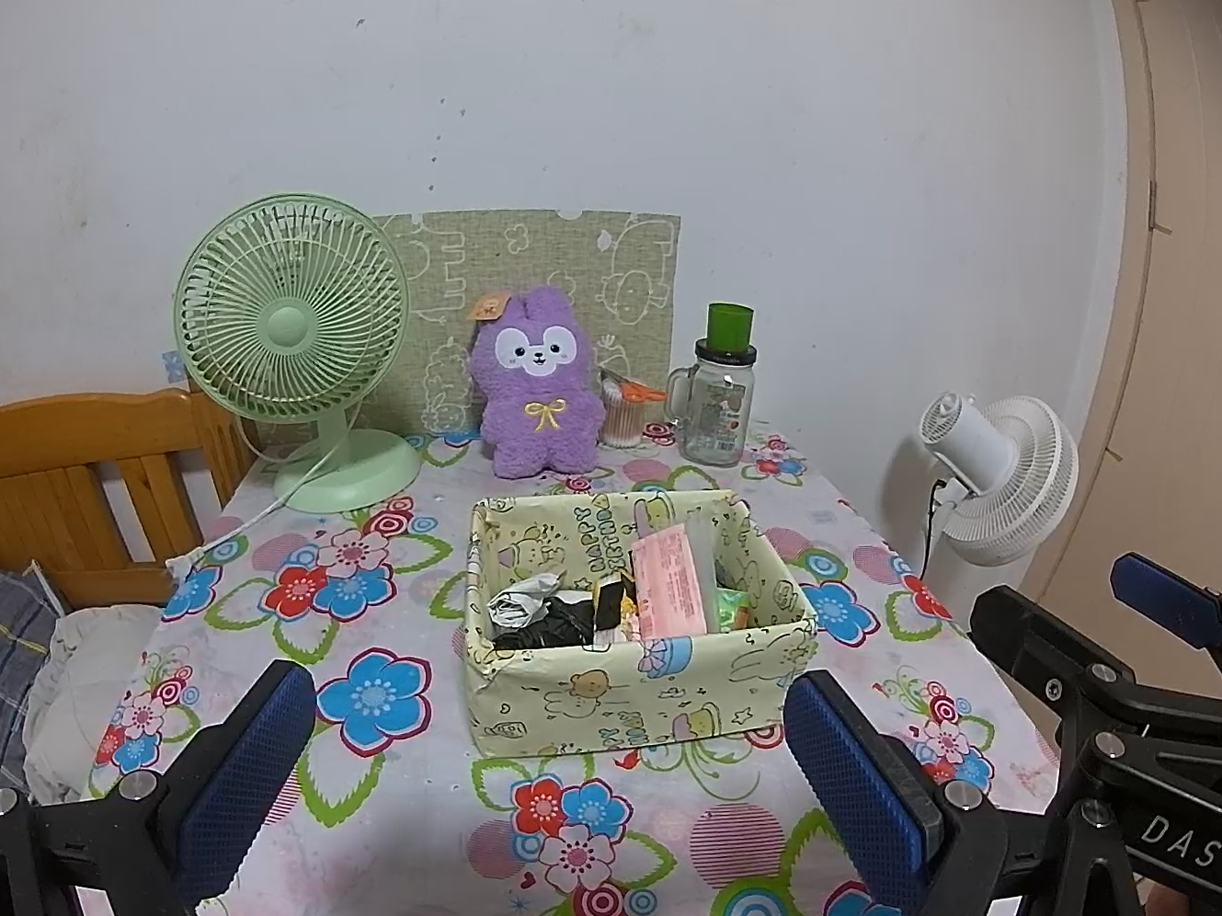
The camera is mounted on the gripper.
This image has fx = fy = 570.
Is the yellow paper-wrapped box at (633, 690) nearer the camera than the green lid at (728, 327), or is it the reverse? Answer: The yellow paper-wrapped box is in front.
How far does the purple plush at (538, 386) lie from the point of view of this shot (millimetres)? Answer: The purple plush at (538, 386) sits about 597 millimetres away.
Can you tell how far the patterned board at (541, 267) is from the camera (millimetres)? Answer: 640 millimetres or so.
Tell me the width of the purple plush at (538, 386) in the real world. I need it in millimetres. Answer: I'd say 125 millimetres.
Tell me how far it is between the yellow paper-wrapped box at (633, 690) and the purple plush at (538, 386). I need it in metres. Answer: Straight line: 0.388 metres.
